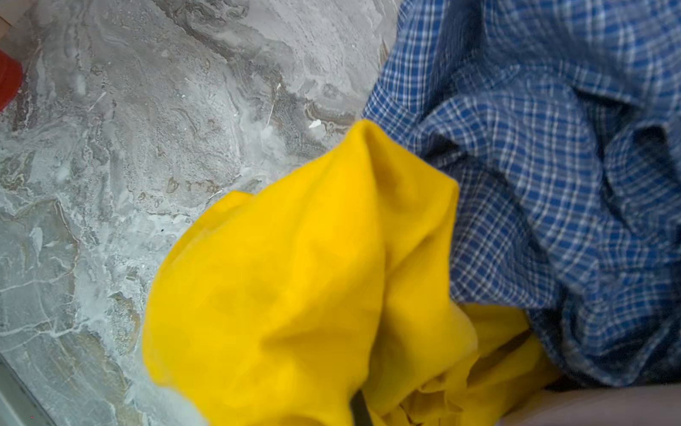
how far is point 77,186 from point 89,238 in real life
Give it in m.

0.062

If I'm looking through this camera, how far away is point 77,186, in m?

0.291

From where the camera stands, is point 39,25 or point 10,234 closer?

point 10,234

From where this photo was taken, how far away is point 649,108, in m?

0.114

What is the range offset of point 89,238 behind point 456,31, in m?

0.137

